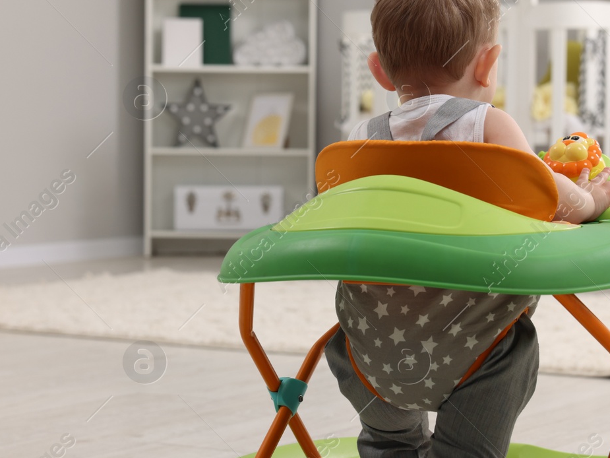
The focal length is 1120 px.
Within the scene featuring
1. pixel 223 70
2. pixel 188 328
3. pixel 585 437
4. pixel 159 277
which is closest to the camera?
pixel 585 437

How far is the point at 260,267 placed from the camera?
912 mm

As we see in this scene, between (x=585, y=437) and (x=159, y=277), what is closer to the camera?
(x=585, y=437)

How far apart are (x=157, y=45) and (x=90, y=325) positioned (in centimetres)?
250

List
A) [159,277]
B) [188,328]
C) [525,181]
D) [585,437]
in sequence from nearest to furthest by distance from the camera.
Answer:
1. [525,181]
2. [585,437]
3. [188,328]
4. [159,277]

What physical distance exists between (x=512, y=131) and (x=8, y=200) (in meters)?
3.58

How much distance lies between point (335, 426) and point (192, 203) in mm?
3279

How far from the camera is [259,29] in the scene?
4.93 metres

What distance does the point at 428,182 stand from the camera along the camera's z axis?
0.94m

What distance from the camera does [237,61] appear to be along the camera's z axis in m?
4.87

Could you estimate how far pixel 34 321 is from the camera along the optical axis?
2763 mm

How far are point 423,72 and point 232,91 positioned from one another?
4028 mm

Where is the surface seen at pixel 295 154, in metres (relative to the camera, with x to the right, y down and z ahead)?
(-0.04, -0.32, 4.81)

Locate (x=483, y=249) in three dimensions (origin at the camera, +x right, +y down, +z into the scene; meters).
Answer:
(0.14, 0.02, 0.86)

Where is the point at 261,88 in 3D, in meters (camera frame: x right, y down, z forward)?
(-0.19, -0.63, 5.02)

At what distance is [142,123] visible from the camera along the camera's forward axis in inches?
197

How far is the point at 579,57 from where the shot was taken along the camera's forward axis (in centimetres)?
395

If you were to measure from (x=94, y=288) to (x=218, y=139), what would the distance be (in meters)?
1.68

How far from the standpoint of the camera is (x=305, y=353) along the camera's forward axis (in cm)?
231

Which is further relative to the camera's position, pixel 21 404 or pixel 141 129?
pixel 141 129

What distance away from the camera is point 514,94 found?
3701 mm

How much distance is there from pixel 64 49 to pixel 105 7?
320 mm
